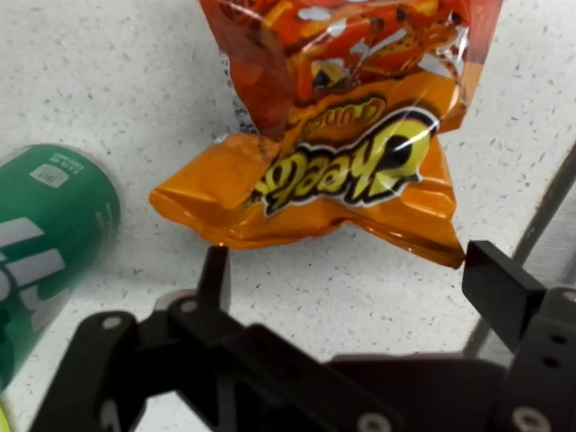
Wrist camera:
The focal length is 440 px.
| the surface at (107,272) rearward offset from the surface at (485,371) | 0.128 metres |
| farther object (the surface at (209,43) | the surface at (315,399)) | the surface at (209,43) |
| viewer distance to the surface at (192,207) | 0.148 metres |
| the surface at (569,198) depth value | 0.209 metres |
| the surface at (500,209) camera distance | 0.211 metres |
